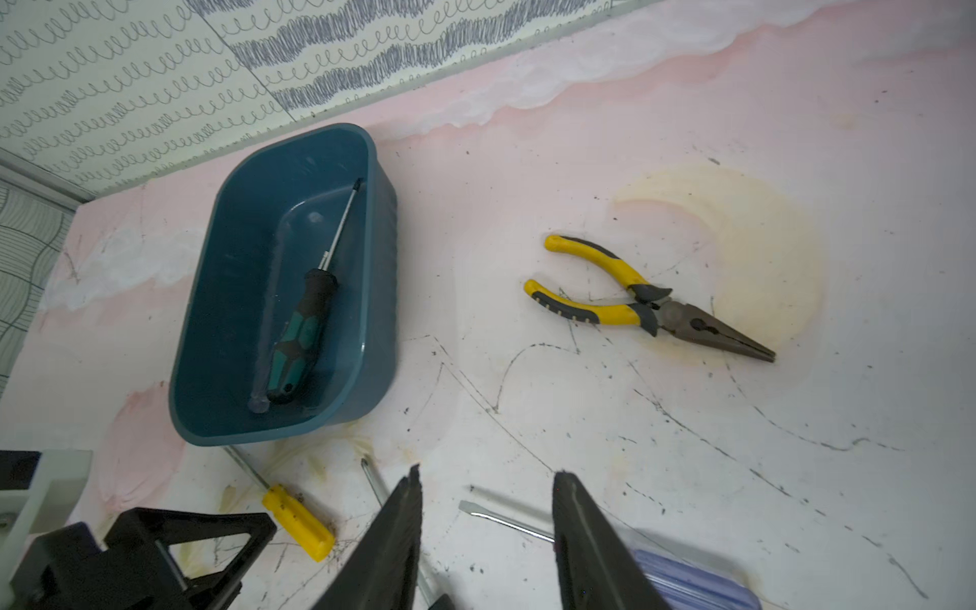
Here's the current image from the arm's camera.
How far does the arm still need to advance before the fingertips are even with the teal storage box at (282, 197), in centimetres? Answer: approximately 29.9 cm
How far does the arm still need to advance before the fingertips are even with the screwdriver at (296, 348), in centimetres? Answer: approximately 16.8 cm
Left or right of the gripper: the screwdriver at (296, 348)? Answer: left
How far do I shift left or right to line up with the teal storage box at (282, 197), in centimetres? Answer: 21.2 cm to the left
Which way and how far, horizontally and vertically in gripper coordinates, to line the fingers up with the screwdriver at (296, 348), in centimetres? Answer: 15.4 cm to the left and 7.0 cm down
